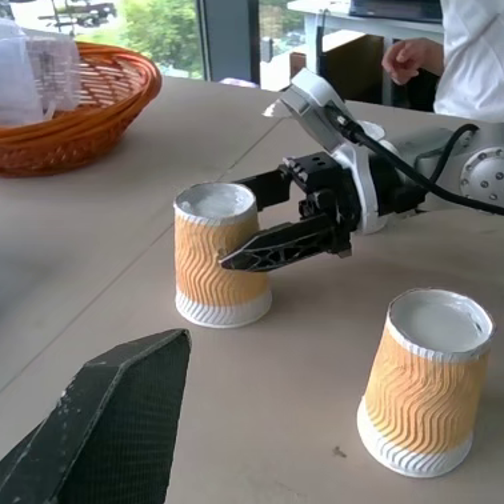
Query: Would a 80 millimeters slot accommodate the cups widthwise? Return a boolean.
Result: true
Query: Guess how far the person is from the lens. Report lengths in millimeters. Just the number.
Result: 870
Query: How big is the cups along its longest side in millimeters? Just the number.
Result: 102
